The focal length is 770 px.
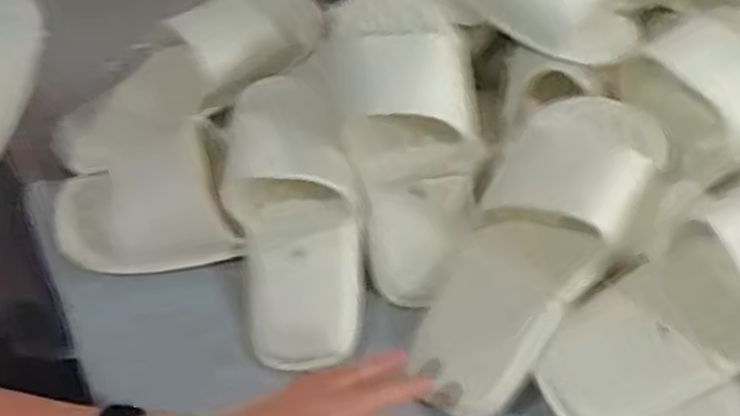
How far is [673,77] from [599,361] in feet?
0.807

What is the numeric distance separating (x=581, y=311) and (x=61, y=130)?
0.471 m

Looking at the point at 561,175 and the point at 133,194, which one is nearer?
the point at 561,175

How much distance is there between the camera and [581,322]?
55.2 centimetres

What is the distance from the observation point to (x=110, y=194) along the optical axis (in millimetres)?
654

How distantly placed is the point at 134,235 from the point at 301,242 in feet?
0.452

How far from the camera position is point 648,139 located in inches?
23.09

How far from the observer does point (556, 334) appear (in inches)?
21.72

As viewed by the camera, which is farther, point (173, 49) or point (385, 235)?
point (173, 49)

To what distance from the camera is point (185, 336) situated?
1.978 ft

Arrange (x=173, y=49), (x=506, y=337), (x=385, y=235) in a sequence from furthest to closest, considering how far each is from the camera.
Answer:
(x=173, y=49) → (x=385, y=235) → (x=506, y=337)

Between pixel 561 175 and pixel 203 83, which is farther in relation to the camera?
pixel 203 83

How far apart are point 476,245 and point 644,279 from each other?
124 mm

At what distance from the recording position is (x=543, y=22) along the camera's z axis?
2.272 ft

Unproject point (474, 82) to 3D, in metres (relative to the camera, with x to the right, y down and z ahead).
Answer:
(0.095, -0.114, 0.697)

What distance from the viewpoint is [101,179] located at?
0.662 m

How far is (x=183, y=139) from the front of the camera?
62.2 centimetres

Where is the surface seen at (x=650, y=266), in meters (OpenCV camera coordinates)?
(0.206, 0.043, 0.562)

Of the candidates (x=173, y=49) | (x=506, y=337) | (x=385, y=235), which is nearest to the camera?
(x=506, y=337)

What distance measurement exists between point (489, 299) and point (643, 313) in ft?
0.362

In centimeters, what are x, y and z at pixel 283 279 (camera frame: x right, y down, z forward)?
(-6.6, 5.5, 58.8)

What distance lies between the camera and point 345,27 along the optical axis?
627 mm

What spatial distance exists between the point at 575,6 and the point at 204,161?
13.95 inches
